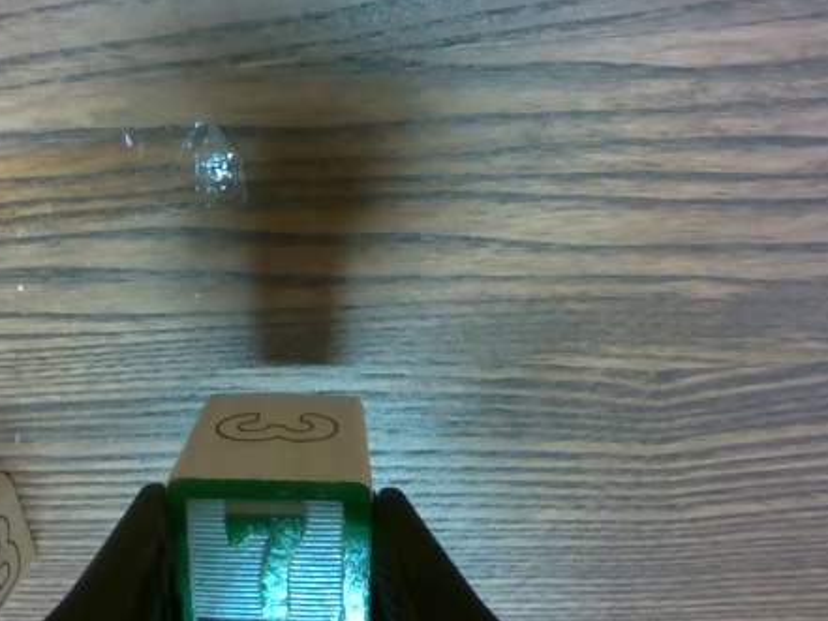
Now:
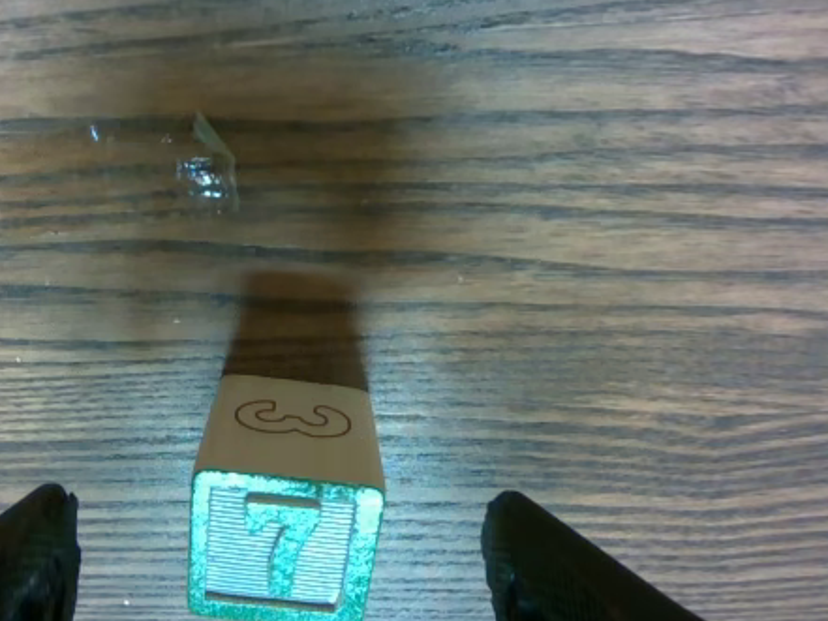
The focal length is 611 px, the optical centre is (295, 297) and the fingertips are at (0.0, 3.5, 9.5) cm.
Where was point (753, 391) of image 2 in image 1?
[688, 348]
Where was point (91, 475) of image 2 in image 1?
[125, 430]
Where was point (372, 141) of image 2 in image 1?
[355, 142]
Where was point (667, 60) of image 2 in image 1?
[596, 70]
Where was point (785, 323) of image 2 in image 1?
[710, 288]
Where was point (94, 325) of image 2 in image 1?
[128, 300]
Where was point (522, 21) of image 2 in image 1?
[475, 41]
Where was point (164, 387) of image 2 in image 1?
[187, 352]
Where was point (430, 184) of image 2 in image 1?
[405, 176]
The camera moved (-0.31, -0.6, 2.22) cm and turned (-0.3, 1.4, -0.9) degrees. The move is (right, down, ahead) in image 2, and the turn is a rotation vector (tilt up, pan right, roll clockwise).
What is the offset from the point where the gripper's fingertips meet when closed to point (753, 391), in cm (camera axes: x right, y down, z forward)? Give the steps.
Same point in image 1: (688, 348)
Lens distortion: small
Corrected for the turn = (688, 348) rotated by (0.3, -1.4, 0.9) degrees = (666, 350)
Parallax in x = 666 - 753 = -87 px
Pixels from centre = 666 - 295 = 371 px
Depth = (focal length * move right - pixels from centre * move ahead) / parallax = (611 * (-0.31) - 371 * 2.22) / (-87) = (-189.41 - 823.62) / (-87) = -1013.03 / (-87) = 11.6 cm
Right of the camera = (x - centre x) * depth / focal length = (753 - 295) * 11.6 / 611 = 8.7 cm
Down from the camera = (y - centre y) * depth / focal length = (391 - 297) * 11.6 / 611 = 1.8 cm
From the fingertips = (right, down, depth) - fingertips = (8.7, 1.8, 11.6) - (0.0, 3.5, 9.5) = (8.7, -1.7, 2.1) cm
Between the fingers? no
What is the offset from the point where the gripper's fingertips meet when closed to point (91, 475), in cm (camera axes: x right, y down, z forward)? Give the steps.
Same point in image 1: (125, 430)
Lens distortion: small
Corrected for the turn = (125, 430) rotated by (0.3, -1.4, 0.9) degrees = (107, 425)
Parallax in y = 425 - 475 = -50 px
Pixels from centre = 425 - 297 = 128 px
Depth = (focal length * move down - pixels from centre * move ahead) / parallax = (611 * (-0.6) - 128 * 2.22) / (-50) = (-366.6 - 284.16) / (-50) = -650.76 / (-50) = 13.0 cm
Right of the camera = (x - centre x) * depth / focal length = (91 - 295) * 13.0 / 611 = -4.3 cm
Down from the camera = (y - centre y) * depth / focal length = (475 - 297) * 13.0 / 611 = 3.8 cm
From the fingertips = (right, down, depth) - fingertips = (-4.3, 3.8, 13.0) - (0.0, 3.5, 9.5) = (-4.3, 0.3, 3.5) cm
Between the fingers? no
